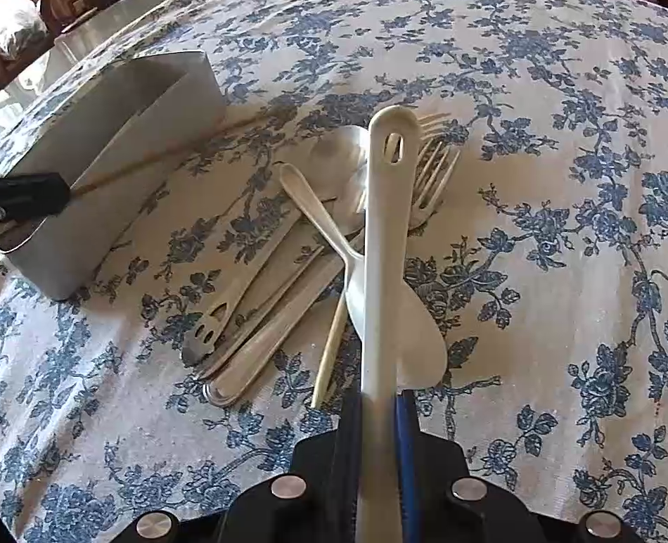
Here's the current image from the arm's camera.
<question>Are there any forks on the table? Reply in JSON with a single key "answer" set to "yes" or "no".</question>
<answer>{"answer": "yes"}</answer>
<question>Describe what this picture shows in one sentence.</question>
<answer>A gripper holds the end of a long pale handle above a pile of spoons, forks and other utensils on a table covered with a blue floral cloth, with a grey container to the left.</answer>
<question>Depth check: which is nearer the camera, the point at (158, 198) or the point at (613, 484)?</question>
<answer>The point at (613, 484).</answer>
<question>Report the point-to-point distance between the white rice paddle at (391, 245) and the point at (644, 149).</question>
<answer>Around 234 millimetres.</answer>
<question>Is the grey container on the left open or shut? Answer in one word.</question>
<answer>Open</answer>
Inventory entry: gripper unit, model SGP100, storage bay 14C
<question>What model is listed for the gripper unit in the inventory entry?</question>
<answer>Model SGP100</answer>
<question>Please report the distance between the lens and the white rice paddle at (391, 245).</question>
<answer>Around 121 millimetres.</answer>
